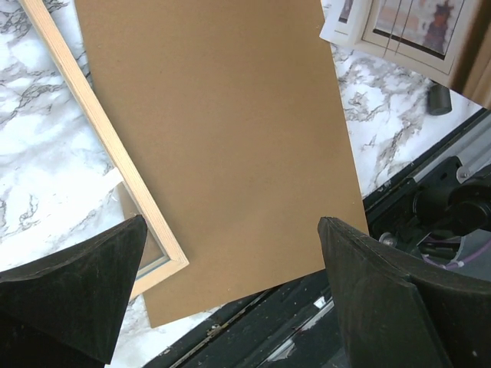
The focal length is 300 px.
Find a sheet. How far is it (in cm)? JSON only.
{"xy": [214, 137], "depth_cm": 35.7}
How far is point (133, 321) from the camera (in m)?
0.326
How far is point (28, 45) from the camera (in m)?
0.304
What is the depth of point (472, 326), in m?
0.053
